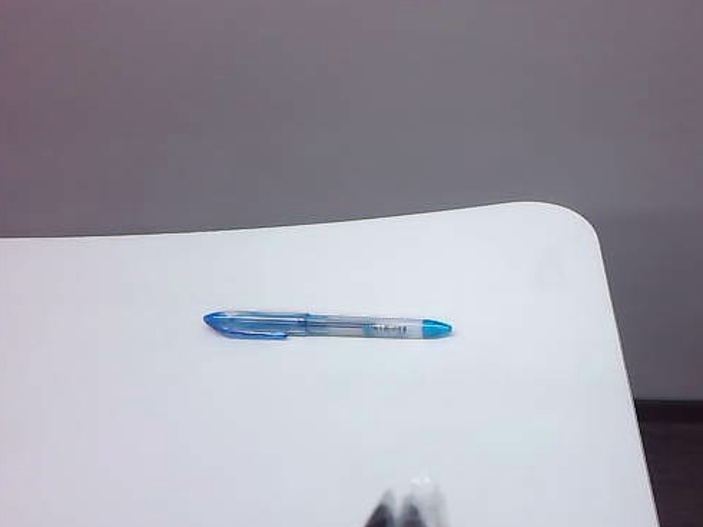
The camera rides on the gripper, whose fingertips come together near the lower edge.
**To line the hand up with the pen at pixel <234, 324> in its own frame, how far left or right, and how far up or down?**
13.1 centimeters to the left / 15.9 centimeters down

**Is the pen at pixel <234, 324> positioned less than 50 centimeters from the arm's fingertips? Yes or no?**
yes

